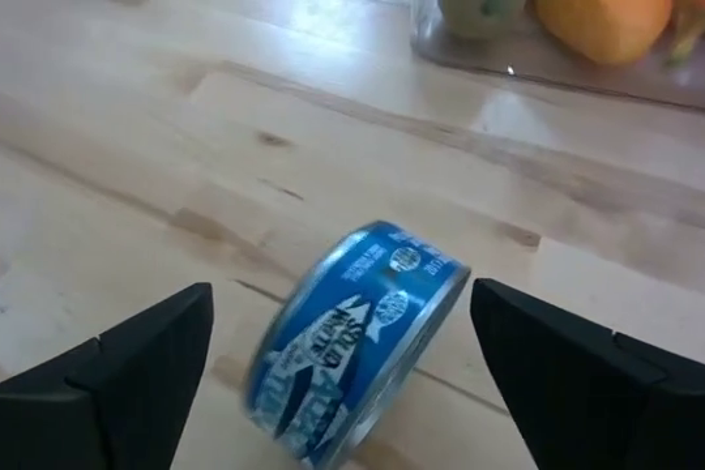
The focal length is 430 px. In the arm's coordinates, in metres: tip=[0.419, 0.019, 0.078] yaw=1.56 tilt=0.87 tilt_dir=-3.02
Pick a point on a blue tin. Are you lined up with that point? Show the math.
Blue tin: at (346, 336)
Going straight down, the gripper lands at: (354, 307)
Error right in the picture ≈ -0.002 m
Error up in the picture ≈ -0.007 m
Picture right, in the arm's axes = (cos(yaw), sin(yaw)) = (cos(1.56), sin(1.56)) = (0.011, 1.000)
Picture up, in the arm's axes = (-sin(yaw), cos(yaw)) = (-1.000, 0.011)
Move = error right × picture right + error up × picture up = -0.002 × (0.011, 1.000) + (-0.007) × (-1.000, 0.011) = (0.007, -0.002) m
New position = tip + move = (0.419, 0.019) + (0.007, -0.002) = (0.426, 0.017) m
Distance to move = √(0.007² + (-0.002)²) = 0.007 m
Lined up (within 0.02 m)? 0.007 < 0.02, so yes
